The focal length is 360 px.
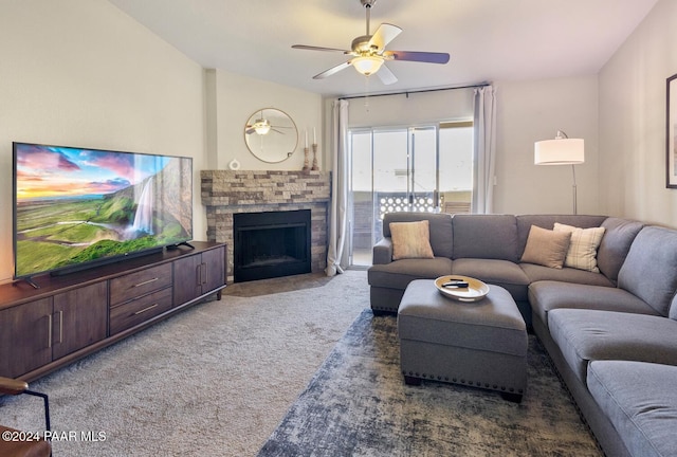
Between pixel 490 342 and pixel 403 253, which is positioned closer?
pixel 490 342

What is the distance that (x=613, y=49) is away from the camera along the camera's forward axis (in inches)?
140

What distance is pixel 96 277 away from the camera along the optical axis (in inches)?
97.3

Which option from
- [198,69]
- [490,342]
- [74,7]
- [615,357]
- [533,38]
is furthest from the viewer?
[198,69]

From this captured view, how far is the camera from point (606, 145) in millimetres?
4035

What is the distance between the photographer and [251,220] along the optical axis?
468 centimetres

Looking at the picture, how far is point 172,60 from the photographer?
3748 millimetres

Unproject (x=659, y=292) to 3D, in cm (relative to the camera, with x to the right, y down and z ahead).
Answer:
(194, 39, 216)

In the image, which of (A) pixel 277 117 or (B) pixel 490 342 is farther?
(A) pixel 277 117

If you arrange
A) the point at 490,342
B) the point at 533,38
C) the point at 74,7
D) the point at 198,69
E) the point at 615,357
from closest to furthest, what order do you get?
the point at 615,357
the point at 490,342
the point at 74,7
the point at 533,38
the point at 198,69

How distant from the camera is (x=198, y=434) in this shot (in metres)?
1.75

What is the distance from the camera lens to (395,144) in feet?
17.1

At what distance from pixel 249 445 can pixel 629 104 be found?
423cm

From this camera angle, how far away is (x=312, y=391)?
2105mm

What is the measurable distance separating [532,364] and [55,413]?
2.90 metres

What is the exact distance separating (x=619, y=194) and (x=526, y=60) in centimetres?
173

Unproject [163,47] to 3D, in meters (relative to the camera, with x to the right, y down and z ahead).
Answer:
(-1.76, -1.83, 3.59)

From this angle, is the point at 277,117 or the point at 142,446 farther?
the point at 277,117

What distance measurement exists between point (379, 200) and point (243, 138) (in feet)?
7.02

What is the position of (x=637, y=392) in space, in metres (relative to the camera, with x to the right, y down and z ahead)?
(1.09, 0.60, 1.30)

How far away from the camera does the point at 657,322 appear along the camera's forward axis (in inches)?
75.0

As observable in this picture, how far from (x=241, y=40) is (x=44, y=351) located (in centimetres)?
301

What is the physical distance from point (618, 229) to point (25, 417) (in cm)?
427
